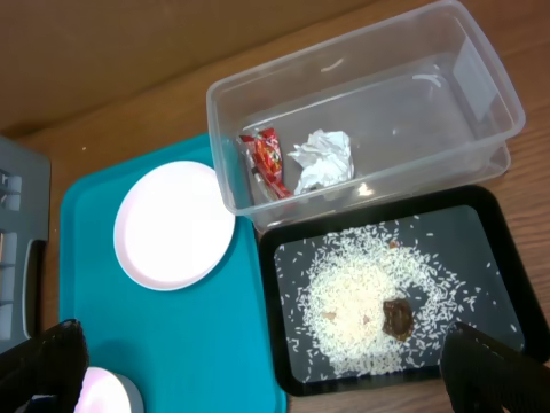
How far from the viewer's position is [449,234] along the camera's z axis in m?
0.43

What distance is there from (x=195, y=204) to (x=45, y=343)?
0.46 m

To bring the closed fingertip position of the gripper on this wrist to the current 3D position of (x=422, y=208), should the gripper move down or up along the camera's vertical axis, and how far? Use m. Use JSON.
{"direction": "up", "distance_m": 0.032}

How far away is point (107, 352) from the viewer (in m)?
0.49

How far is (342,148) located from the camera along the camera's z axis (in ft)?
1.51

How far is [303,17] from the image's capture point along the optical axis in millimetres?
583

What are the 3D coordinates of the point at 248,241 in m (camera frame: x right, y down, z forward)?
(-0.036, 0.046, 0.495)

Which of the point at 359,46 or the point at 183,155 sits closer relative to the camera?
the point at 359,46

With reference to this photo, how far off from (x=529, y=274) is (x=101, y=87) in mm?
668

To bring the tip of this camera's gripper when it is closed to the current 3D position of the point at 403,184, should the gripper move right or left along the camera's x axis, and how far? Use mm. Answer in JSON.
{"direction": "right", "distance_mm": 146}

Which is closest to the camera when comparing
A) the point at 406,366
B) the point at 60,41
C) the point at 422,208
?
the point at 406,366

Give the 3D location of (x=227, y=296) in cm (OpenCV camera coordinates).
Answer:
(-6.1, 11.6, 47.9)

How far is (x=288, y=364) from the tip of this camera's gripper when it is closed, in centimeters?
36.8

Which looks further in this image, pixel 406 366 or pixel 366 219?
pixel 366 219

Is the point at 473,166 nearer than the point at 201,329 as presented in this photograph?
Yes

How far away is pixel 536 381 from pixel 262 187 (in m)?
0.42

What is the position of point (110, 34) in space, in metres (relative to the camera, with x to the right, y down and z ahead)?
(-0.241, -0.252, 0.533)

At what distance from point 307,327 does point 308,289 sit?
0.145 feet

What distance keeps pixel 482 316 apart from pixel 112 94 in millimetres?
643

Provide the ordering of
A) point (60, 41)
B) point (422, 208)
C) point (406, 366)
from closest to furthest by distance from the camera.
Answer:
point (406, 366) → point (422, 208) → point (60, 41)

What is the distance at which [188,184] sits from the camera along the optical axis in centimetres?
54.5

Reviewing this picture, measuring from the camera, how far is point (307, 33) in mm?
593

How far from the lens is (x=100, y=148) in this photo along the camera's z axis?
62.6 centimetres

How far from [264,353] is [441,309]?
20.8cm

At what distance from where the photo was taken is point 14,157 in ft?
1.88

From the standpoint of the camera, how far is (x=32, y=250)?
558 millimetres

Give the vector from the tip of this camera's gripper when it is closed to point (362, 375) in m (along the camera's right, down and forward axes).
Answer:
(0.099, 0.151, 0.315)
